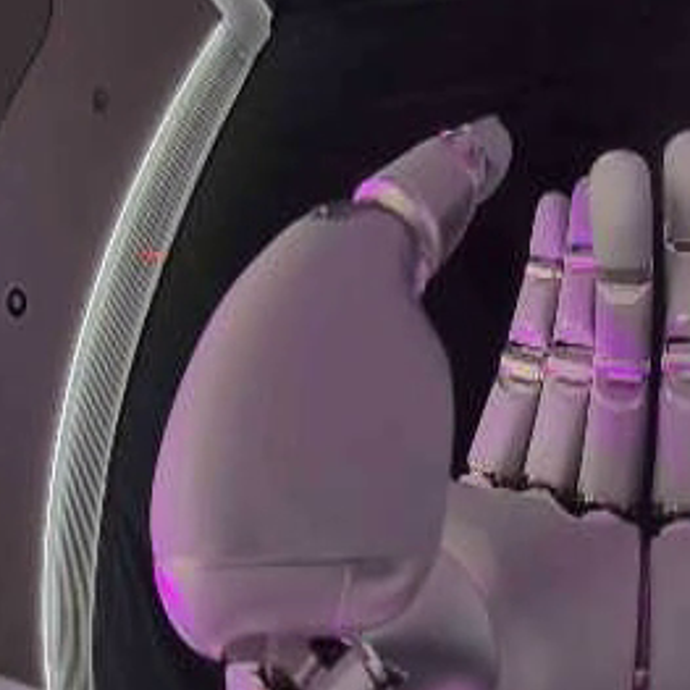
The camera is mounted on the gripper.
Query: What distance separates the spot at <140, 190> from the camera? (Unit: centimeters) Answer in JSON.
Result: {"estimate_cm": 118.2}
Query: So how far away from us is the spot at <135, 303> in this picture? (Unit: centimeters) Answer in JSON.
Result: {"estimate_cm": 118.2}
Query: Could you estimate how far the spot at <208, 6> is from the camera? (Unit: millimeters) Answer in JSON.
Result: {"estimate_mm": 1240}
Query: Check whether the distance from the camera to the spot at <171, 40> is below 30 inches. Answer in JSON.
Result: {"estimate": false}
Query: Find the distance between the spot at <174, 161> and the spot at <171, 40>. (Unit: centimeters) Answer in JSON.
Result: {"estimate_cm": 42.9}
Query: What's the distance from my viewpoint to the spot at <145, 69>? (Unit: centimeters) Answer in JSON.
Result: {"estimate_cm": 116.4}
